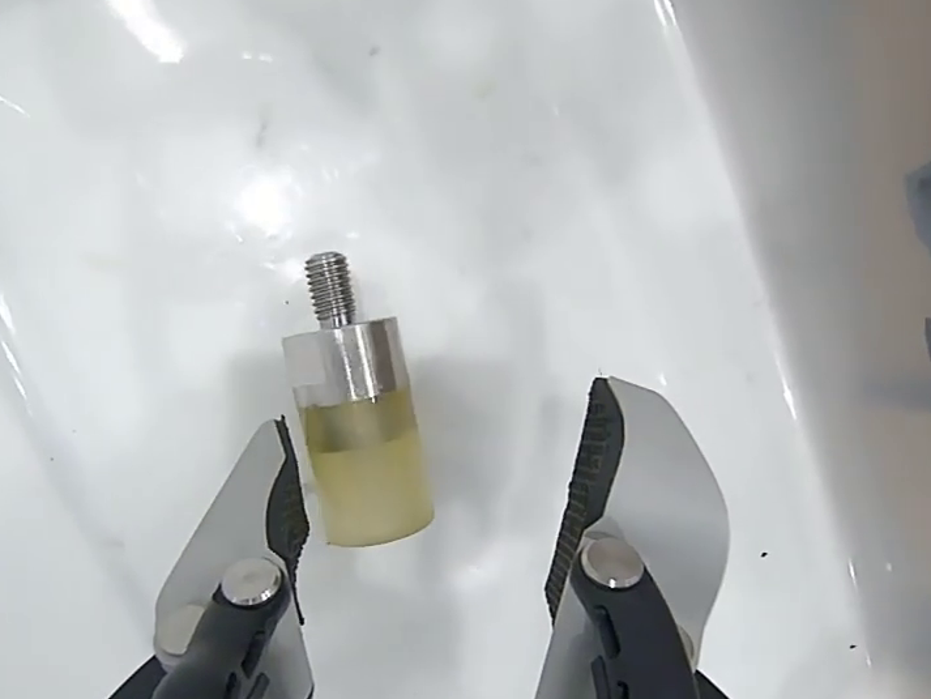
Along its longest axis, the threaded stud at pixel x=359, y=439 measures 6.2 cm.
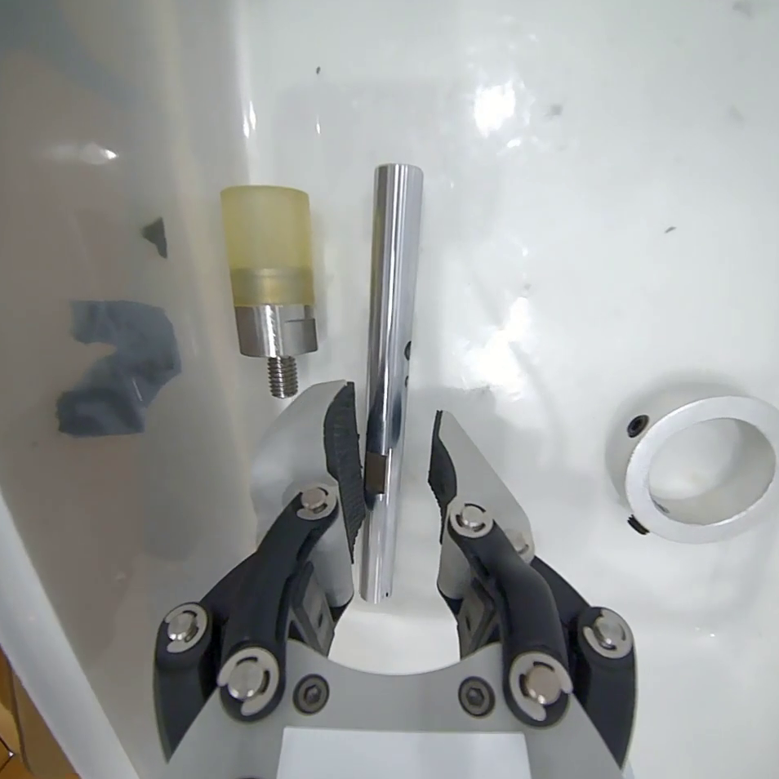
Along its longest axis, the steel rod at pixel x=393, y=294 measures 15.3 cm.
